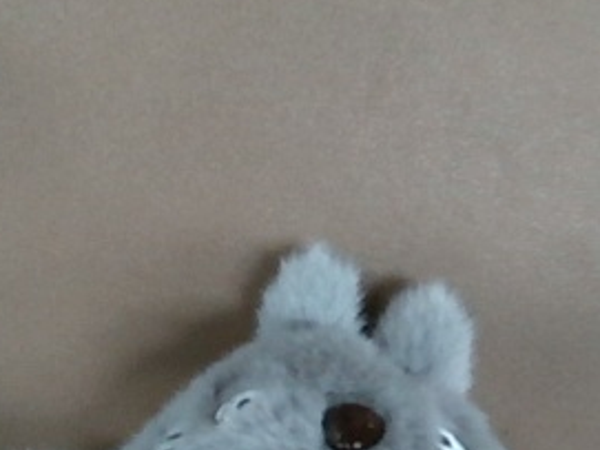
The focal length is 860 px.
So how far away from us is point [52, 315] in this picture?
A) 588 millimetres B) 178 millimetres C) 323 millimetres
-> B
Could you estimate how far point [342, 43] is from the camera?
A) 182 millimetres B) 98 millimetres
-> A
Can you tell how far point [543, 21] is from the camera?
A) 191 millimetres B) 43 millimetres C) 90 millimetres D) 20 millimetres
-> A
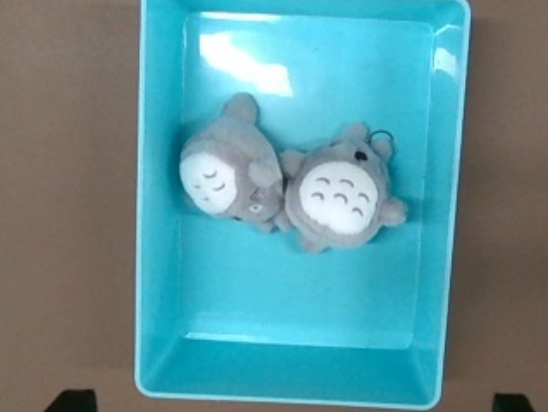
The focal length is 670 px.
So how far away from us is point [271, 124] in this picture?
A) 599 millimetres B) 842 millimetres C) 1184 millimetres D) 426 millimetres
-> A
Could you estimate how far point [95, 342] is from the camera?
A) 1060 millimetres B) 2858 millimetres C) 1740 millimetres D) 645 millimetres
-> D
Can you tell how far point [140, 397] is from the camera?
A) 1001 millimetres B) 423 millimetres C) 275 millimetres D) 651 millimetres
-> D
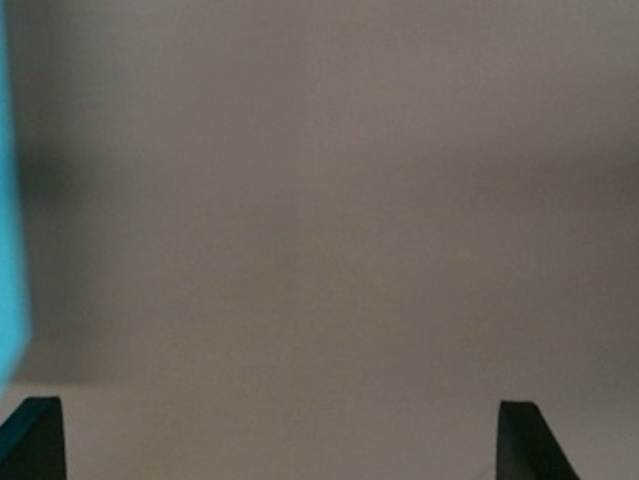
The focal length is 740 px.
So how far away from us is point [150, 450] in this picture?
A) 321 millimetres B) 825 millimetres C) 515 millimetres D) 1324 millimetres
-> C
Could you estimate how far point [437, 143] is from the camera?
A) 748 millimetres B) 434 millimetres
-> B
Can you tell how far point [419, 338] is from the camera?
A) 995 millimetres B) 115 millimetres C) 237 millimetres D) 485 millimetres
-> D
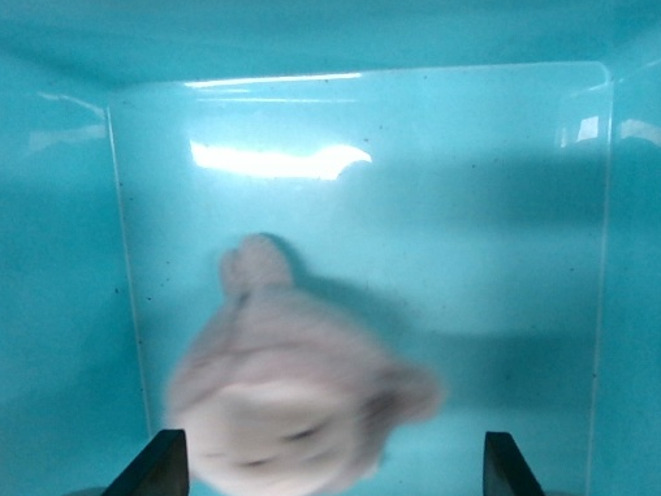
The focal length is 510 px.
So how far away from us is point [530, 362] in this picture?
A) 134 millimetres B) 223 millimetres C) 80 millimetres D) 373 millimetres
-> B
Could you estimate how far point [219, 20] is from the camera?
A) 155 millimetres B) 279 millimetres
-> A
Can you tell how far point [115, 37] is from the camera?
A) 169 millimetres B) 100 millimetres
-> A
